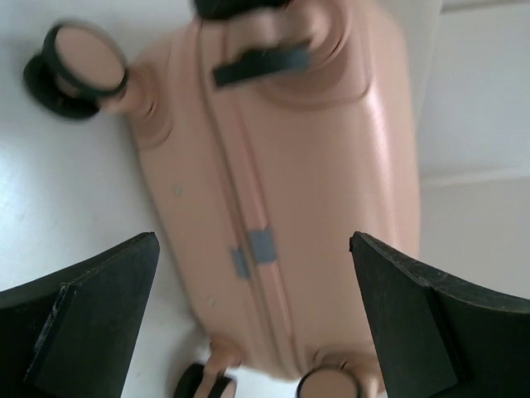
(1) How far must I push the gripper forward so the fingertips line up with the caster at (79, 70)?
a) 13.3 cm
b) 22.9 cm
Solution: a) 13.3 cm
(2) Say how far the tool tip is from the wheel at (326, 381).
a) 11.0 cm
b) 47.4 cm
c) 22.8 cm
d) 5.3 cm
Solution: c) 22.8 cm
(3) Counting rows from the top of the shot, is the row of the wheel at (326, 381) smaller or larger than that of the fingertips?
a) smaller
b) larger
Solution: b) larger
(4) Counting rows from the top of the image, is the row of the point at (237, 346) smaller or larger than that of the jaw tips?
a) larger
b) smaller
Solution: a) larger
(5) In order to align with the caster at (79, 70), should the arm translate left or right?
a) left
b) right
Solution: a) left
